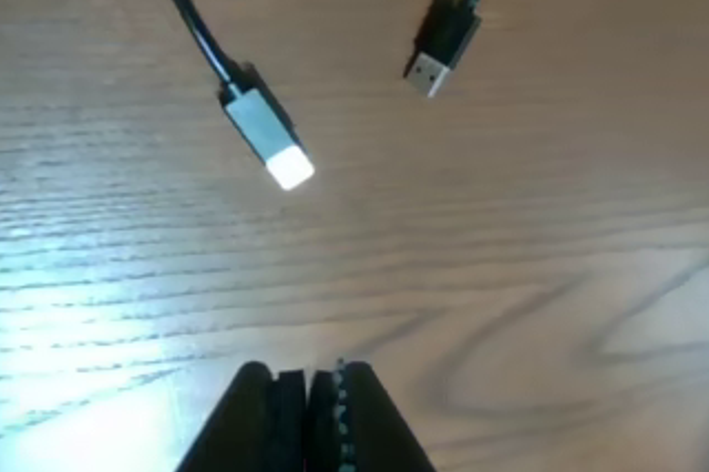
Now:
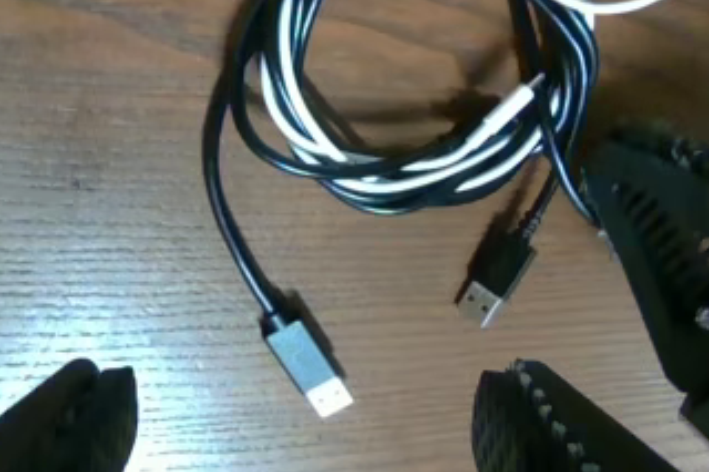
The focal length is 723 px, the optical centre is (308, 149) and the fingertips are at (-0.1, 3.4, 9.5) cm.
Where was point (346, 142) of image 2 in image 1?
out of view
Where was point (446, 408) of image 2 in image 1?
[402, 184]
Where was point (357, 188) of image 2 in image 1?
out of view
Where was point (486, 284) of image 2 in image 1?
[433, 54]
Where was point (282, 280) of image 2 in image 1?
[236, 53]
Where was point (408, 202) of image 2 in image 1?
out of view
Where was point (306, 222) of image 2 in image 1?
out of view
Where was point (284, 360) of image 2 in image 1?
[245, 129]
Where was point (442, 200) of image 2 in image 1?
out of view
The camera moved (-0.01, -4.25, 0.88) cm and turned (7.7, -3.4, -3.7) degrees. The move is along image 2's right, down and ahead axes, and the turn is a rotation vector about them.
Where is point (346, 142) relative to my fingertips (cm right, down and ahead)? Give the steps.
Match in image 1: out of view, so can't triangulate
Depth ≈ 21.4 cm
Right of the camera = (x − centre x) × depth ÷ focal length = (346 − 308) × 21.4 ÷ 723 = 1.1 cm
Down from the camera = (y − centre y) × depth ÷ focal length = (142 − 149) × 21.4 ÷ 723 = -0.2 cm
Offset = (right, down, depth) − fingertips = (1.1, -0.2, 21.4) − (-0.1, 3.4, 9.5) = (1.2, -3.6, 11.9) cm
Between the fingers? no
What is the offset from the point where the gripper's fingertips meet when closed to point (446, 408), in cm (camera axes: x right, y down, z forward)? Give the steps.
Match in image 1: (402, 184)
Lens distortion: small
Without the rotation = (402, 184) rotated by (-7.7, 3.4, 3.7) degrees = (442, 291)
Shift in y = 291 − 408 = -117 px
Pixels from centre = 291 − 149 = 142 px
Depth = (focal length × move down − pixels from centre × move ahead) ÷ shift = (723 × (-4.25) − 142 × 0.88) ÷ (-117) = (-3072.75 − 124.96) ÷ (-117) = -3197.71 ÷ (-117) = 27.3 cm
Right of the camera = (x − centre x) × depth ÷ focal length = (446 − 308) × 27.3 ÷ 723 = 5.2 cm
Down from the camera = (y − centre y) × depth ÷ focal length = (408 − 149) × 27.3 ÷ 723 = 9.8 cm
Offset = (right, down, depth) − fingertips = (5.2, 9.8, 27.3) − (-0.1, 3.4, 9.5) = (5.3, 6.4, 17.8) cm
Between the fingers? no
